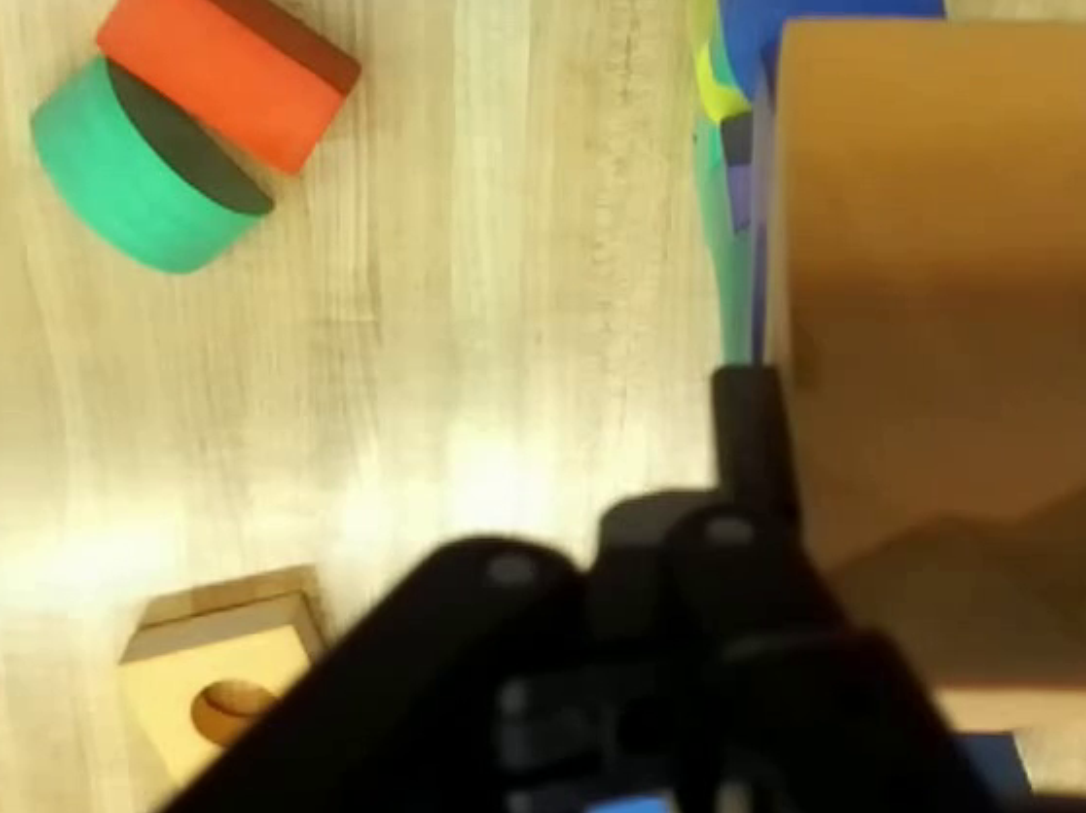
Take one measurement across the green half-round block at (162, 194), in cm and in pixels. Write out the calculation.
Actual span ≈ 7.5 cm
Edge pixels: (58, 90), (220, 252)
Apparent span = √((220 − 58)² + (252 − 90)²) = 229 px
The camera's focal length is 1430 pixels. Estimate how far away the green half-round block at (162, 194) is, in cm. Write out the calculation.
Depth = focal length × actual span / apparent span = 1430 × 7.5 / 229 = 46.8 cm
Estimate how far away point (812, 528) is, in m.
0.14
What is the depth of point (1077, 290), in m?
0.15
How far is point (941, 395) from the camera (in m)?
0.15
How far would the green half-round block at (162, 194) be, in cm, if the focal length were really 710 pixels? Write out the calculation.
Depth = focal length × actual span / apparent span = 710 × 7.5 / 229 = 23.3 cm
